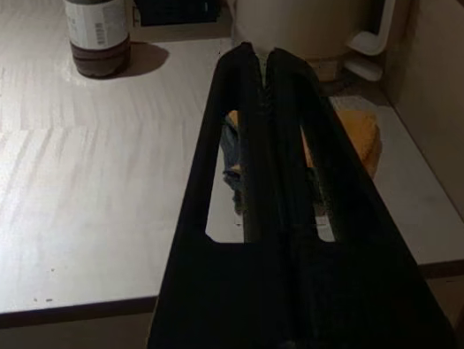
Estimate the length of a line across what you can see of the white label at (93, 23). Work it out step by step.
Physical span ≈ 6.0 cm
Endpoints: (68, 25), (126, 21)
Span in pixels = √((126 − 68)² + (25 − 21)²) = 58 px
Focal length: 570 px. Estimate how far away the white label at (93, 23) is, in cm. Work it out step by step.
Distance from the camera = focal length × physical span / span in pixels = 570 × 6.0 / 58 = 59.0 cm
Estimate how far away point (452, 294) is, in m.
0.46
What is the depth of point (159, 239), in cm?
45.6
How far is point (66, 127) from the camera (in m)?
0.57
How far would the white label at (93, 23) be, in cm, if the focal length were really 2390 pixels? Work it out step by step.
Distance from the camera = focal length × physical span / span in pixels = 2390 × 6.0 / 58 = 247.2 cm
